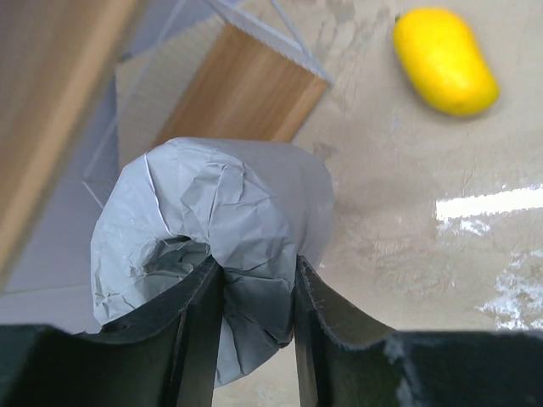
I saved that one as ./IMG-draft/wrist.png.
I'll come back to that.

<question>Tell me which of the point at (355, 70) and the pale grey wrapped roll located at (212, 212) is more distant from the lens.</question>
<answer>The point at (355, 70)</answer>
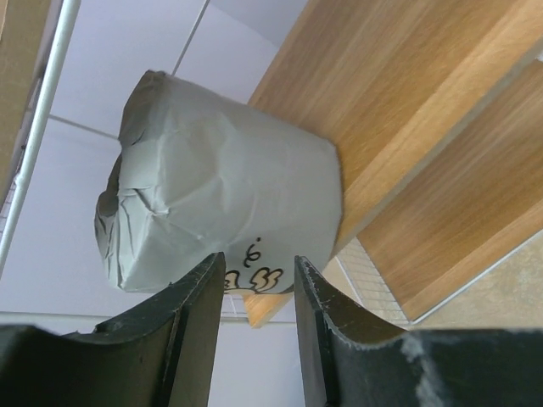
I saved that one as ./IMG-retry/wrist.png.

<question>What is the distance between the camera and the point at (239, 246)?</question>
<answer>Approximately 0.164 m</answer>
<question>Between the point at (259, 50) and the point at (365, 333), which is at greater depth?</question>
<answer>The point at (259, 50)</answer>
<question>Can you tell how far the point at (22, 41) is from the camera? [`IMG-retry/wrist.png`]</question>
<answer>Approximately 0.090 m</answer>
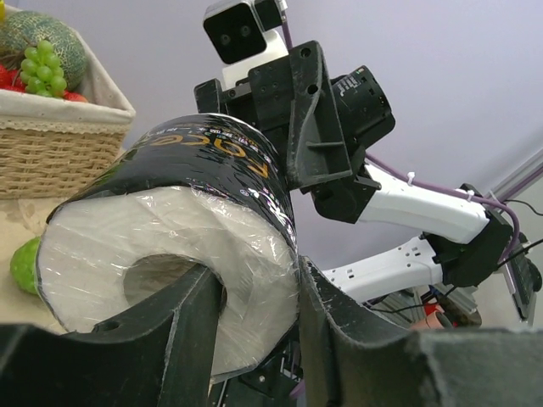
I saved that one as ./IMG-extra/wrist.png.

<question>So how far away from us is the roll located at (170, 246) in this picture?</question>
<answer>Approximately 0.115 m</answer>
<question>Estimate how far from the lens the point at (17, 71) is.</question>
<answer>Approximately 0.453 m</answer>
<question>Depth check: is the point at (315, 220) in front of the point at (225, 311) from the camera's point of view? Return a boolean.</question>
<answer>False</answer>
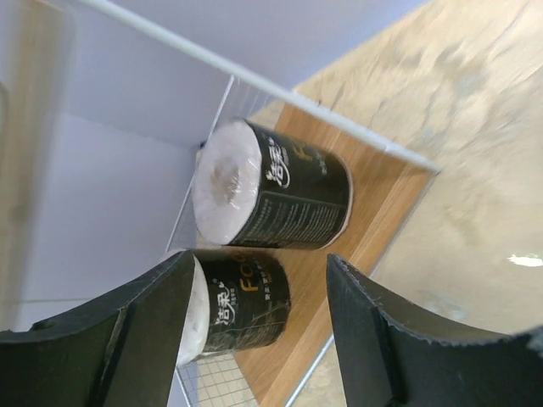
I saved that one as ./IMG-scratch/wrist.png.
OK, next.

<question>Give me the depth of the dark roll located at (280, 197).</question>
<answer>Approximately 0.232 m</answer>
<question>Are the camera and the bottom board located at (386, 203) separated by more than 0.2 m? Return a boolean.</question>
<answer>True</answer>
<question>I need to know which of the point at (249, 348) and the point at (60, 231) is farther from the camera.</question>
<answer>The point at (60, 231)</answer>
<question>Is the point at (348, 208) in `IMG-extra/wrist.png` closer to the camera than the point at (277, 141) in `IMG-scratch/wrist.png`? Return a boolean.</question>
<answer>False</answer>
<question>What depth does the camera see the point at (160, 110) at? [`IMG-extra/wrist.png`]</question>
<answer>Approximately 0.737 m</answer>
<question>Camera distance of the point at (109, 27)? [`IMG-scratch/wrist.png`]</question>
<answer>Approximately 0.338 m</answer>
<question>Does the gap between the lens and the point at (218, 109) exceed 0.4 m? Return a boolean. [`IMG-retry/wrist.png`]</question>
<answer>False</answer>
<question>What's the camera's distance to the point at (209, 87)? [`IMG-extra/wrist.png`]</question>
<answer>Approximately 0.259 m</answer>
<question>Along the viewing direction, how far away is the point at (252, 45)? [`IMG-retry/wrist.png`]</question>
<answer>Approximately 0.508 m</answer>
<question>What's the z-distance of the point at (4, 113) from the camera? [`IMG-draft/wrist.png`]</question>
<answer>Approximately 0.241 m</answer>
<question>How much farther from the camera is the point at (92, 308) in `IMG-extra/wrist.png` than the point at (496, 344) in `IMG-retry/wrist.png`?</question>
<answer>0.092 m</answer>
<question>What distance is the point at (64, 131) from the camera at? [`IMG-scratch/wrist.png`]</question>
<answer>Approximately 0.448 m</answer>
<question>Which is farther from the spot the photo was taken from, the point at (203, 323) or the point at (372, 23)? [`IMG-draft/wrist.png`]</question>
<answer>The point at (372, 23)</answer>
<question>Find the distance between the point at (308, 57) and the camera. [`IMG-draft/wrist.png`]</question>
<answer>Approximately 0.401 m</answer>
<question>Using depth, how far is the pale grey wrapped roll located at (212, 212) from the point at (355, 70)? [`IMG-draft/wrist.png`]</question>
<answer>Approximately 0.326 m</answer>
